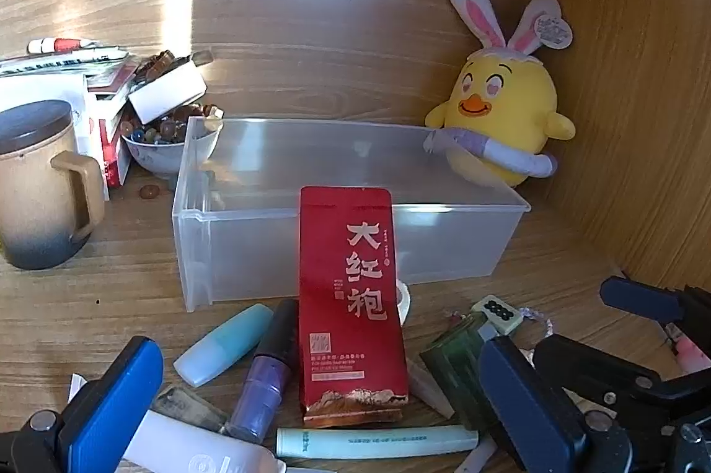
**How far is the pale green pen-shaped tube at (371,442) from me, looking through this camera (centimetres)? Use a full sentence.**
The range from the camera to the pale green pen-shaped tube at (371,442) is 17 cm.

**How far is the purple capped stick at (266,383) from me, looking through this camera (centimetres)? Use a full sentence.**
The range from the camera to the purple capped stick at (266,383) is 18 cm.

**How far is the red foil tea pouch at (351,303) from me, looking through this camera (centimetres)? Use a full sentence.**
The range from the camera to the red foil tea pouch at (351,303) is 19 cm.

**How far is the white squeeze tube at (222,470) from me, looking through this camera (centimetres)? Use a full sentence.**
The range from the camera to the white squeeze tube at (222,470) is 14 cm.

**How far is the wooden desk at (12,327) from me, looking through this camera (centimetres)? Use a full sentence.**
The range from the camera to the wooden desk at (12,327) is 20 cm.

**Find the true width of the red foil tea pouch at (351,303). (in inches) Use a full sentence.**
For the red foil tea pouch at (351,303), the width is 2 in.

